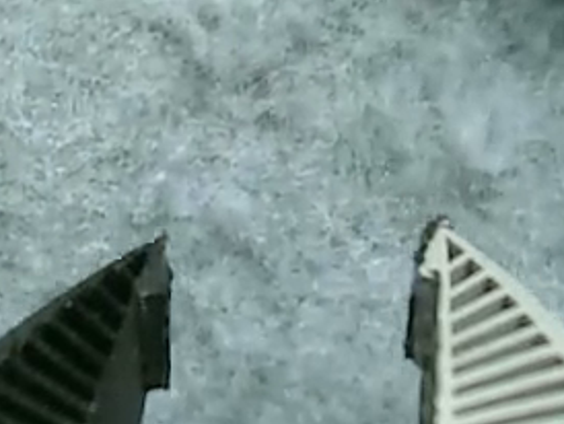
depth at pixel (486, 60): 148 millimetres
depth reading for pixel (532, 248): 145 millimetres
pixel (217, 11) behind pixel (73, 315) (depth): 34 millimetres
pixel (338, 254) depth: 144 millimetres
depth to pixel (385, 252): 144 millimetres
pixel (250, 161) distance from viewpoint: 145 millimetres
